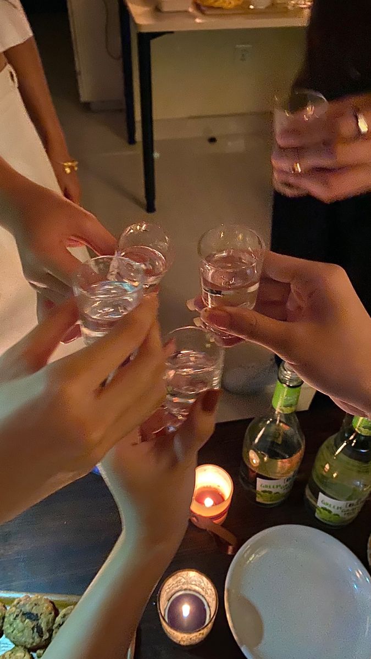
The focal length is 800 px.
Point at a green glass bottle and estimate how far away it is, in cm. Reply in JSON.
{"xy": [274, 444], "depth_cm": 93.9}
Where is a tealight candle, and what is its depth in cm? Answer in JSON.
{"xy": [187, 606], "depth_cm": 84.7}
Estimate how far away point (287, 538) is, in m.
0.885
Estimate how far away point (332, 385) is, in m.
0.789
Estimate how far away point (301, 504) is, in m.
0.928
